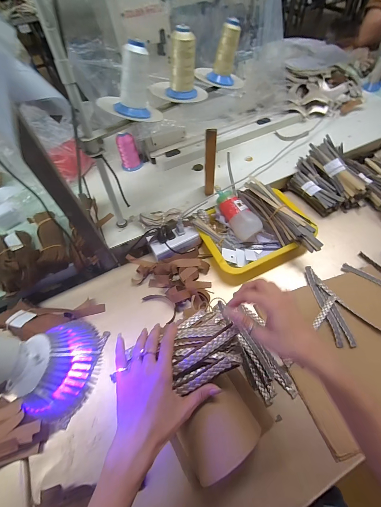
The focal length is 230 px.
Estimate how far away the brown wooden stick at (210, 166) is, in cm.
57.5
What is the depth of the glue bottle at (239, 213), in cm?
58.2
